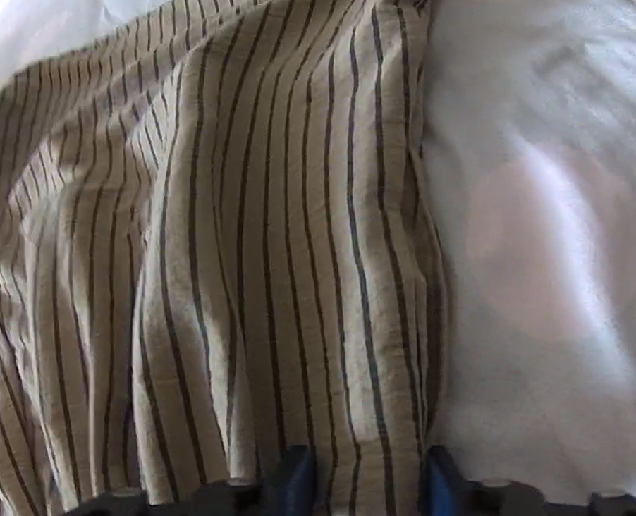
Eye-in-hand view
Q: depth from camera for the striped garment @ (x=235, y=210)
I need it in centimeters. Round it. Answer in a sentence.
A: The estimated depth of the striped garment @ (x=235, y=210) from the camera is 19 centimeters.
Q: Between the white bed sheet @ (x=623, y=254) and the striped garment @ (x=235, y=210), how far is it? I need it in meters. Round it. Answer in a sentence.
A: The distance separating the striped garment @ (x=235, y=210) and the white bed sheet @ (x=623, y=254) is roughly 0.13 meters.
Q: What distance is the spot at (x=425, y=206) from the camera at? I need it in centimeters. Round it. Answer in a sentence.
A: The spot at (x=425, y=206) has a depth from the camera of 19 centimeters.
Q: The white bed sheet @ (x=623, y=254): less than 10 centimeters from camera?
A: No
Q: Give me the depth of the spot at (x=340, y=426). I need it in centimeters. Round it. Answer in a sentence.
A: The distance between the lens and the spot at (x=340, y=426) is 14 centimeters.
